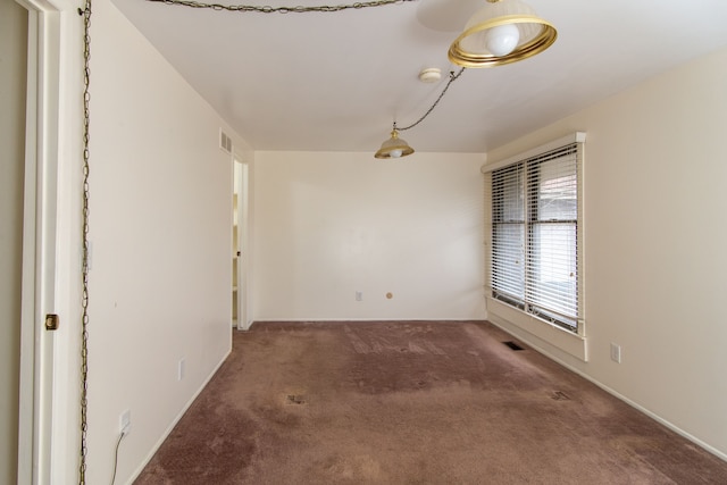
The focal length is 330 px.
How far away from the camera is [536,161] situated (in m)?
3.49

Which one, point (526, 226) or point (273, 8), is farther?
point (526, 226)

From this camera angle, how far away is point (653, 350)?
7.47ft

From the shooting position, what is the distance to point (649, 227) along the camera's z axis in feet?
7.56

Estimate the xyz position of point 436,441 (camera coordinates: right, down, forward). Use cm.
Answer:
(45, 122, 201)

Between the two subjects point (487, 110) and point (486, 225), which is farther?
point (486, 225)

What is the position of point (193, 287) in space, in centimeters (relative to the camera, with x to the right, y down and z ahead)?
(-129, 34, 248)

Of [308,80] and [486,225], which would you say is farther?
[486,225]

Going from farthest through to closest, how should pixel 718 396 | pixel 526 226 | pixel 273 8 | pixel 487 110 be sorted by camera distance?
1. pixel 526 226
2. pixel 487 110
3. pixel 718 396
4. pixel 273 8

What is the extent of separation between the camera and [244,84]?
2348 millimetres

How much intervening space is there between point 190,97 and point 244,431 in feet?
7.71

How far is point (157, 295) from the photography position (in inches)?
76.9

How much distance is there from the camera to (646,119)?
2312 mm

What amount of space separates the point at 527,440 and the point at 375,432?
0.94 m

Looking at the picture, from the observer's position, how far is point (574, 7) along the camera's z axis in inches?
59.7

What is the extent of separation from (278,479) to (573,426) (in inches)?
74.1

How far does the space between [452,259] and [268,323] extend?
8.86 ft

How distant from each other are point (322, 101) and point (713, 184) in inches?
104

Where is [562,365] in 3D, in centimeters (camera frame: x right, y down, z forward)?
(191, 118, 314)

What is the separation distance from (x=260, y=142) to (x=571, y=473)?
4.11 metres

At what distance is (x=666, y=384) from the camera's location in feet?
7.18

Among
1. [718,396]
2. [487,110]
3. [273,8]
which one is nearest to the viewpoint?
[273,8]

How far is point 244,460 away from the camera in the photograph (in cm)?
183
